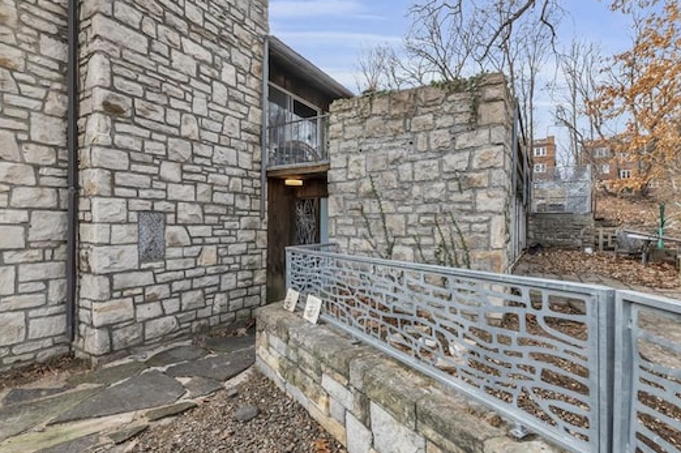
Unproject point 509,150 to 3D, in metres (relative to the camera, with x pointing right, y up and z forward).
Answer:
(2.00, 0.89, 3.85)

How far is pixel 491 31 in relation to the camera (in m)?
7.77

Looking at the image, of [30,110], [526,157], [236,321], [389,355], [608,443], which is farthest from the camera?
[526,157]

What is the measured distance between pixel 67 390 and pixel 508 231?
4.83m

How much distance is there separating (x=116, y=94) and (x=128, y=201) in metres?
1.19

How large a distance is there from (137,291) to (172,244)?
680 mm

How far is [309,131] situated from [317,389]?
485 cm

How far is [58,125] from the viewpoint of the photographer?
388cm

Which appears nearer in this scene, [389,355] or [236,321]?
[389,355]

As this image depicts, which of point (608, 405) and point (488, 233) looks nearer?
point (608, 405)

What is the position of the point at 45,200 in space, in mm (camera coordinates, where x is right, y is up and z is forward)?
(-3103, 274, 3774)

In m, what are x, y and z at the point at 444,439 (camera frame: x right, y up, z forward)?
(0.51, -1.03, 1.60)

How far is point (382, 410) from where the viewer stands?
6.44ft

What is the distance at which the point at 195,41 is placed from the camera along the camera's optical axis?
15.6ft

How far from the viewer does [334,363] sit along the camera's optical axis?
94.9 inches

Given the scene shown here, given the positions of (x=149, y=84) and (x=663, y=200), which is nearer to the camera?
(x=149, y=84)

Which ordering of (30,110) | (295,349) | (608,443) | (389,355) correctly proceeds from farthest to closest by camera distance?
(30,110), (295,349), (389,355), (608,443)

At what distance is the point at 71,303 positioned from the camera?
3917mm

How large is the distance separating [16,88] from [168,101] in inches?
54.3

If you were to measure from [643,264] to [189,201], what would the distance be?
24.3 ft

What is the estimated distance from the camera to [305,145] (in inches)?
247

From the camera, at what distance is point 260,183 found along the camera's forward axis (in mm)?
5692

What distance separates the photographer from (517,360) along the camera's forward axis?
1539 mm
